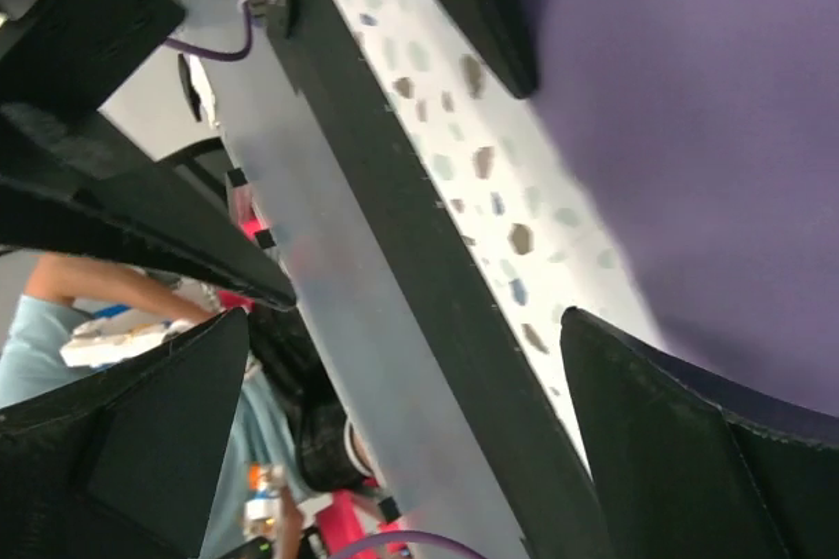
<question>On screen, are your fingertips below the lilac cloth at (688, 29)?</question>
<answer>yes</answer>
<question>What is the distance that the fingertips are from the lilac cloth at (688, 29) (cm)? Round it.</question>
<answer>11</answer>
